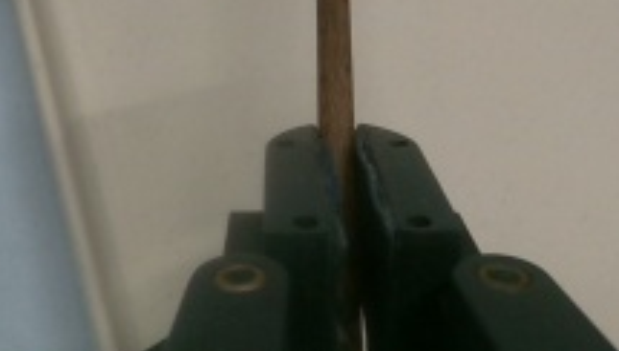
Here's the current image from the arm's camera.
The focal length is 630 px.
Between the surface at column 38, row 133 and the tray near column 600, row 12, which is at greater depth? the tray near column 600, row 12
At what distance from the camera does the surface at column 398, row 214 appear? 81 millimetres
What's the distance to the surface at column 329, row 96 from the camera position? 117 millimetres
I need to know: is the surface at column 352, row 297 nearer the camera than the surface at column 545, row 306 is? Reply YES or NO. NO
Give the 3D distance separating the surface at column 352, row 297 and the tray near column 600, row 12. 161 millimetres
